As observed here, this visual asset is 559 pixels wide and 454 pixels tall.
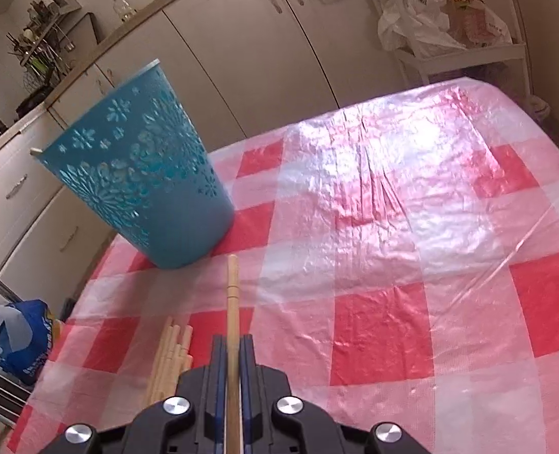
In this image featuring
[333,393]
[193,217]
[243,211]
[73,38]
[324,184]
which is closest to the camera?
[333,393]

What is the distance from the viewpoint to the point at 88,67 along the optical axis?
38.30 inches

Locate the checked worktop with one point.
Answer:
[410,233]

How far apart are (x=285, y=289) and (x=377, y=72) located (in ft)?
3.118

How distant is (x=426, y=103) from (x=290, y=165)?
16.9 cm

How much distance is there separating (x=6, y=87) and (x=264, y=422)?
2.232 metres

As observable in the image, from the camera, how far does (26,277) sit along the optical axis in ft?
2.964

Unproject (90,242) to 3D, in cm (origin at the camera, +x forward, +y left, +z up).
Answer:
(123.8, 85.1, -5.0)

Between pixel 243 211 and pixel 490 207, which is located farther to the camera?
pixel 243 211

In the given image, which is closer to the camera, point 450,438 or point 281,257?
point 450,438

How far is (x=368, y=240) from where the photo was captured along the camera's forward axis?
206 millimetres

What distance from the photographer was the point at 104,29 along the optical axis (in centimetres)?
126.2

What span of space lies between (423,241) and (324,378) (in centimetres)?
10.3

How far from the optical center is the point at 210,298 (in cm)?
22.8

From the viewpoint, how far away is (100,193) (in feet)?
0.675

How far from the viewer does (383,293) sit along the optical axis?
0.172m

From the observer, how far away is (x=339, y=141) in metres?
0.311

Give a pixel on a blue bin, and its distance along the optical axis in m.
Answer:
(150, 192), 0.218 m

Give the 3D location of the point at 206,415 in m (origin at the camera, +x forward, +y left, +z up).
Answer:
(0.072, 0.019, -0.051)
